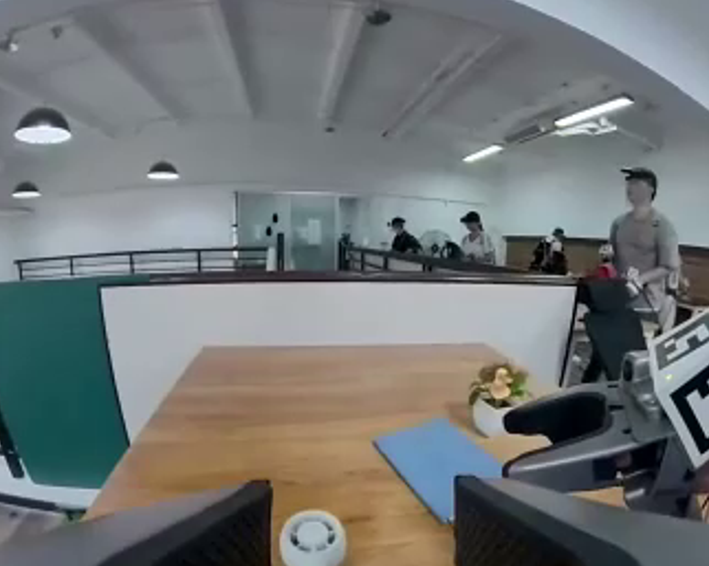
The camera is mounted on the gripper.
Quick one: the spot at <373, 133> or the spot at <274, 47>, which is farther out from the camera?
The spot at <373, 133>
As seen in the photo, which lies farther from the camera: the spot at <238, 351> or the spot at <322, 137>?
The spot at <322, 137>
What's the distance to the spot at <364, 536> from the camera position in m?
0.34 metres
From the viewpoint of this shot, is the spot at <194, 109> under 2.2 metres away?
No
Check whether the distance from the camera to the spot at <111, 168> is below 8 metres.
Yes
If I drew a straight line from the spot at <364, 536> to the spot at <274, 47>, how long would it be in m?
4.98 metres
